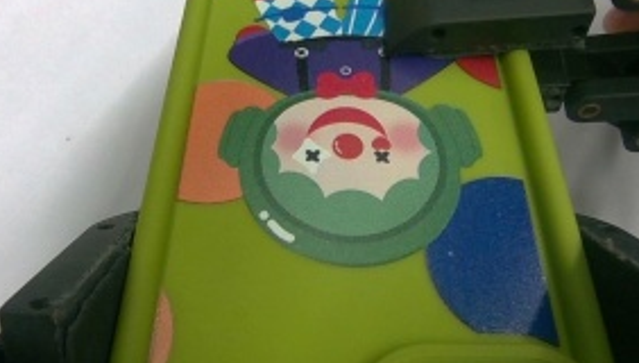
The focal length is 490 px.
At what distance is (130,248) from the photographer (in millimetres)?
79

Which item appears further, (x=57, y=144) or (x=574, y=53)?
(x=57, y=144)

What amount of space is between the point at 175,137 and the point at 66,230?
0.303ft

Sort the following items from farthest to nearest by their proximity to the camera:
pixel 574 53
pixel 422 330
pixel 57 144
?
pixel 57 144 → pixel 574 53 → pixel 422 330

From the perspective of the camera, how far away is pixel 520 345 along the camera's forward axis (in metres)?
0.069

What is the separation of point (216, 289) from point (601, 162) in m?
0.180

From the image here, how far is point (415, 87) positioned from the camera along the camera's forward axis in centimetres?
9.2

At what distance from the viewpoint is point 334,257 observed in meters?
0.077

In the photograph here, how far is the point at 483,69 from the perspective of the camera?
0.305ft

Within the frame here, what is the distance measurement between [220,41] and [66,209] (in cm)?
9.5

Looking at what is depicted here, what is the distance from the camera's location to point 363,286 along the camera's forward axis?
74 mm

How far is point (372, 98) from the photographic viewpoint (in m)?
0.091

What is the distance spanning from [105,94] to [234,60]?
10.4cm

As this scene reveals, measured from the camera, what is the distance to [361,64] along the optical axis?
9.5 centimetres

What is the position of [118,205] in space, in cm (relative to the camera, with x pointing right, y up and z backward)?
(-6.7, -0.8, -16.2)

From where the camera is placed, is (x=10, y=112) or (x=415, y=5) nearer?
(x=415, y=5)

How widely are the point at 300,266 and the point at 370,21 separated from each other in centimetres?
5.2

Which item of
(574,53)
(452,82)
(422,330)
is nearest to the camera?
(422,330)

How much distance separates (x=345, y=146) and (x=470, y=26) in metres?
0.031

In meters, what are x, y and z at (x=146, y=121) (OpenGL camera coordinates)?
(-0.063, 0.022, -0.177)

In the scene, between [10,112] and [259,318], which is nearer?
[259,318]

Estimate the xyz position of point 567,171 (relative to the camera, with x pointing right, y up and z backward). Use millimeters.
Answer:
(96, 4, -194)

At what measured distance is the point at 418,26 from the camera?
0.292 ft
